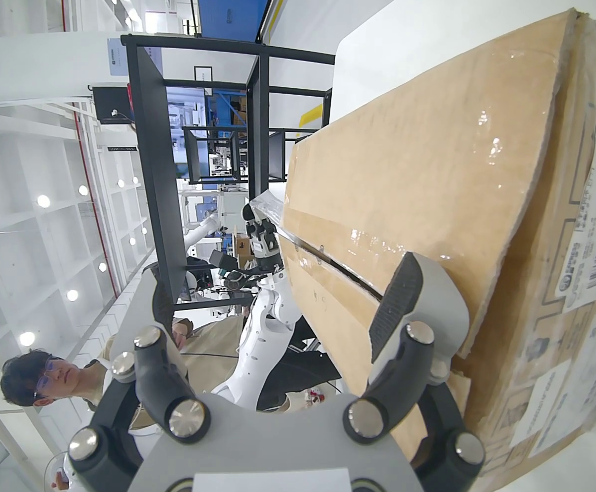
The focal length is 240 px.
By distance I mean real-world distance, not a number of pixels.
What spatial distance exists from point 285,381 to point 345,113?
0.812 metres

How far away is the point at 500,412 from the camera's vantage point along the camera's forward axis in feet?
0.340

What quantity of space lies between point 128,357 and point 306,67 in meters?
2.647

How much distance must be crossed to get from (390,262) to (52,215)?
575.1 centimetres

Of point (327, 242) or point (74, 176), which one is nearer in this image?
point (327, 242)

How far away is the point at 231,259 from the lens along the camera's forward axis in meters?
0.479

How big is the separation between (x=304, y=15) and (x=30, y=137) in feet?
15.110

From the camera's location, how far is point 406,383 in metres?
0.065

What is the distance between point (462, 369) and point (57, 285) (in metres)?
5.565

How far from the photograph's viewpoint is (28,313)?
3.189 metres

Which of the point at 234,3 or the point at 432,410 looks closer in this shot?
the point at 432,410

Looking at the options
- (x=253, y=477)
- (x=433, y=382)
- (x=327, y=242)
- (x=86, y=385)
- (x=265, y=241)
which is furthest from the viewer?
(x=86, y=385)

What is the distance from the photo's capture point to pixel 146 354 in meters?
0.069

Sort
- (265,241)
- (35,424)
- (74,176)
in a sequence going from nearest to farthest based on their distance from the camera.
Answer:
1. (265,241)
2. (35,424)
3. (74,176)

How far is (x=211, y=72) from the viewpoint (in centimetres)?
321.6

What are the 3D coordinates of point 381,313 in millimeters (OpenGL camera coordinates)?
(31, -26, -92)

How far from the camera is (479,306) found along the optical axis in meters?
0.093

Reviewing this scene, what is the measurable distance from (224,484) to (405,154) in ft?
0.455

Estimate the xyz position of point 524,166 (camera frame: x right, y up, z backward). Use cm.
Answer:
(7.6, 2.6, -7.8)

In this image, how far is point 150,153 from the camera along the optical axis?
660 mm

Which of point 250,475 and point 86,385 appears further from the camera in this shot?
point 86,385

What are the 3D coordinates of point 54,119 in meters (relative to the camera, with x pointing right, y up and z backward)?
(-4.377, 2.273, -3.860)

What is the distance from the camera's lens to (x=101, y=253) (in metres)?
4.824
